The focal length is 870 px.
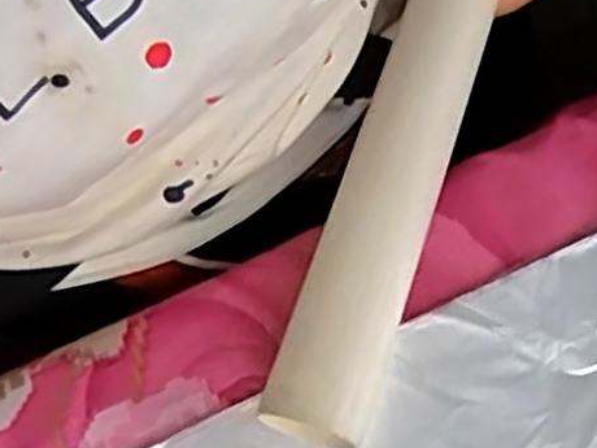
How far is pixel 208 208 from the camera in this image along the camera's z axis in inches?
15.49

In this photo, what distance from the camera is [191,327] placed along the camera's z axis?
1.195 ft

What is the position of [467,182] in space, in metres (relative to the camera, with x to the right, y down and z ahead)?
(0.074, -0.018, 0.371)

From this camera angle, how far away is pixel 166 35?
0.263m

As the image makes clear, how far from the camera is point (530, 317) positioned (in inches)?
13.37

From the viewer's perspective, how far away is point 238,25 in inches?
10.63

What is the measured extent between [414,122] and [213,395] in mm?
136

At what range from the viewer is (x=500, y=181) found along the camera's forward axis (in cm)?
36.7

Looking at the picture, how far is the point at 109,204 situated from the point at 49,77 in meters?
0.107

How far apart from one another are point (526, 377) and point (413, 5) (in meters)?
0.167

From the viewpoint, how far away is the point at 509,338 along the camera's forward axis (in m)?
0.338

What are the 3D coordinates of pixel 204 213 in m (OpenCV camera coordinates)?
(-0.041, -0.005, 0.394)

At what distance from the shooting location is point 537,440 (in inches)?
12.78

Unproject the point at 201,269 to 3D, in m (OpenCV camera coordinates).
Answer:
(-0.043, 0.020, 0.402)

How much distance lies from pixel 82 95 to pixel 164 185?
89mm

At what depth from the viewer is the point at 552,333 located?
1.104 feet

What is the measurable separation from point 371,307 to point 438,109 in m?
0.092
